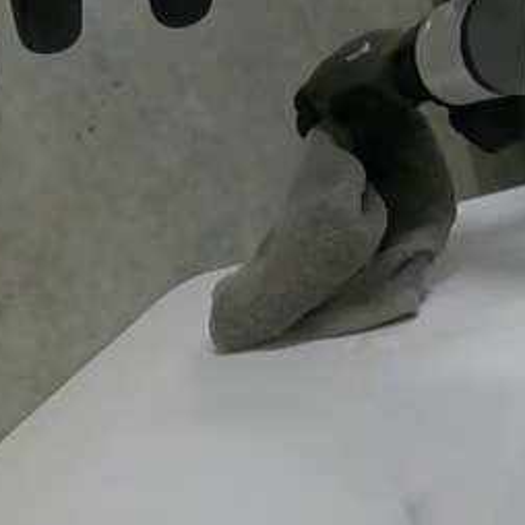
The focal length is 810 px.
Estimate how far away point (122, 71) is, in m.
0.979
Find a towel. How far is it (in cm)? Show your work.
Pixel: (362, 224)
Edges: (313, 131), (343, 333)
Apparent size = sqrt((343 - 313)**2 + (333 - 131)**2) = 204 px
Real size ~ 14.9 cm
Distance from the camera = focal length * real size / apparent size = 810 * 14.9 / 204 = 59.2 cm
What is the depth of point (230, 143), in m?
1.103
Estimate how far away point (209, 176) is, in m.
1.067
